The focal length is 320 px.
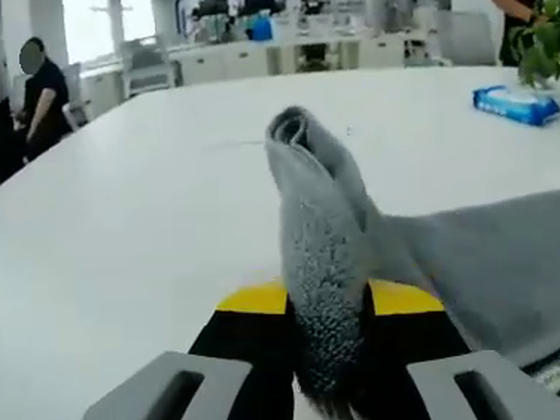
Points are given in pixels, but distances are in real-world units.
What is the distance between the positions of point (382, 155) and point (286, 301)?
0.349 metres

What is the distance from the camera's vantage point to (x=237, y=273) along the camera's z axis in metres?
0.263

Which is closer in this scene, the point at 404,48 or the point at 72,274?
the point at 72,274

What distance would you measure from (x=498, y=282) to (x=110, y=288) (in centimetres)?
31.1

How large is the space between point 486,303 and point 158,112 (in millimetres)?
850

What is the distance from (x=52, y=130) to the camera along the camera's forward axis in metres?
1.538

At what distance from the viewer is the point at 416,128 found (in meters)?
0.473

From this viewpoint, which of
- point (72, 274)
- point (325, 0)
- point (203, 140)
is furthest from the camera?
point (325, 0)

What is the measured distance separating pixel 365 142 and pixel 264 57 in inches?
91.30

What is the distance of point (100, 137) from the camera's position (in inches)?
26.61

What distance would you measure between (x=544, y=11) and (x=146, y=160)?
88.6 cm

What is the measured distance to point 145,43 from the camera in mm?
2339

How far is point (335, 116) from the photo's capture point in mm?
566

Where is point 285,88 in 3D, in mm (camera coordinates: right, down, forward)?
(10, -338, 840)

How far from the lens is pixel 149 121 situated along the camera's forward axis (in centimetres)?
73.2

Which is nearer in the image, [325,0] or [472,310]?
[472,310]

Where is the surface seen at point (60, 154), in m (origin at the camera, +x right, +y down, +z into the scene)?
(-0.528, -0.099, 0.611)

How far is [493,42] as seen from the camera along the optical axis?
165.6 cm

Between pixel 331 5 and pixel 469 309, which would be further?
pixel 331 5

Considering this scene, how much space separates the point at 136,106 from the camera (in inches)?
36.58

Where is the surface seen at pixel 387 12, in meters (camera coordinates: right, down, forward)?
(1.127, -2.090, 2.751)

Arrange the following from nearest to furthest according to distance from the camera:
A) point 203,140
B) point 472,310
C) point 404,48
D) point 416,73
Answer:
point 472,310
point 203,140
point 416,73
point 404,48

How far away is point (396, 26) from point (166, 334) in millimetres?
3526
